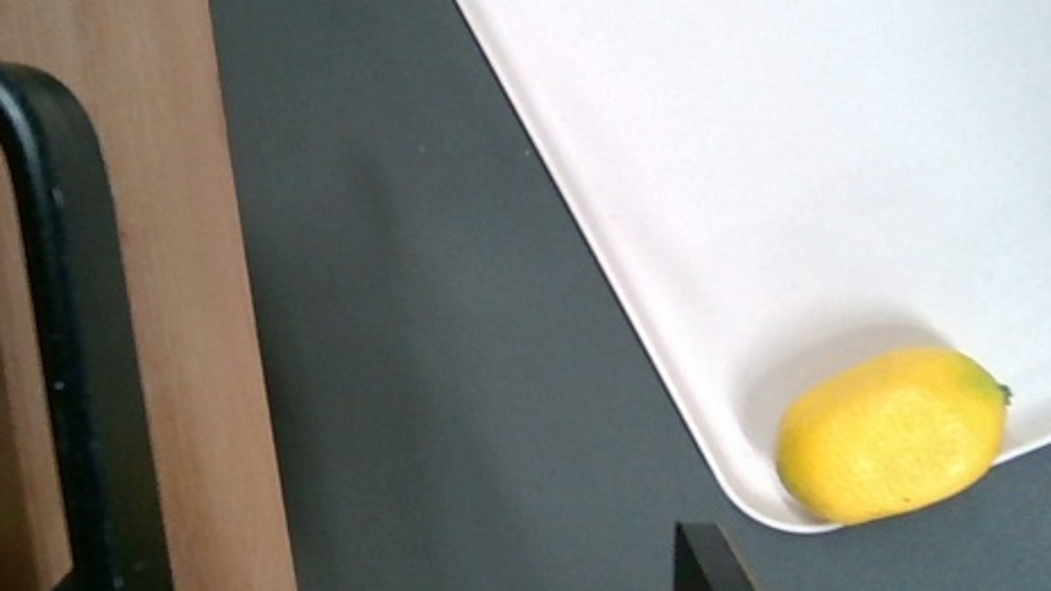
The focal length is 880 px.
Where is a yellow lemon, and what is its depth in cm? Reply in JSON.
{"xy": [893, 435], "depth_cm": 30.4}
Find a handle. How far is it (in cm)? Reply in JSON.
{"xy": [41, 130], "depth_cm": 11.3}
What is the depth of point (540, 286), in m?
0.380
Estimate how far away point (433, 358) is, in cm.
39.7
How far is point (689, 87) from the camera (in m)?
0.354
